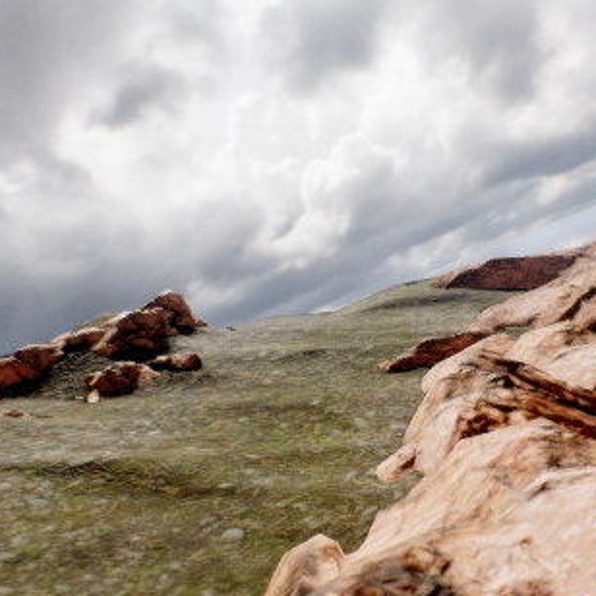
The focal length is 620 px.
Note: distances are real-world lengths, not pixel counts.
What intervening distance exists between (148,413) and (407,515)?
38565 mm

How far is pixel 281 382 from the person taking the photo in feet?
230

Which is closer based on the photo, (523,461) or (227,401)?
(523,461)

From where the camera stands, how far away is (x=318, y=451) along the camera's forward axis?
46.2 m

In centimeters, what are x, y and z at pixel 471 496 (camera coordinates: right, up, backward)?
(836, -968, -2820)

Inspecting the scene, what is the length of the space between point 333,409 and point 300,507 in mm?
21452

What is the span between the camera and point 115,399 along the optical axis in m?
70.1

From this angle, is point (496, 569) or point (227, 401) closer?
point (496, 569)

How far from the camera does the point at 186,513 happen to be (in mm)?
36748

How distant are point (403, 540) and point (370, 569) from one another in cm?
334

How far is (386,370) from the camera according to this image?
70.6m

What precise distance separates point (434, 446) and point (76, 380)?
51.0 meters

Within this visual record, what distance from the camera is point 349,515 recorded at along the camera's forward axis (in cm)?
3483

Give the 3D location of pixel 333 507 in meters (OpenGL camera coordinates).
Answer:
(2.20, -12.80, -35.88)

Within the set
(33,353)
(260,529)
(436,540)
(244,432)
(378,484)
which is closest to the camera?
(436,540)

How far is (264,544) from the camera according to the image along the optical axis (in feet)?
107

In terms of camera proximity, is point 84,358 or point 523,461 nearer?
point 523,461

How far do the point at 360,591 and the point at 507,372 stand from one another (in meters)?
25.1

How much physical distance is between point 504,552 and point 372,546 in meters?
8.28

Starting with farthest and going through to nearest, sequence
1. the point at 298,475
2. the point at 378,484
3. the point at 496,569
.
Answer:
the point at 298,475 > the point at 378,484 > the point at 496,569

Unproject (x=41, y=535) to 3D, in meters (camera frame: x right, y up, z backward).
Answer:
(-14.34, -13.64, -35.22)

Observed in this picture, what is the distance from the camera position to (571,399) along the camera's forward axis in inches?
1691

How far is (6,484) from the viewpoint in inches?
1662
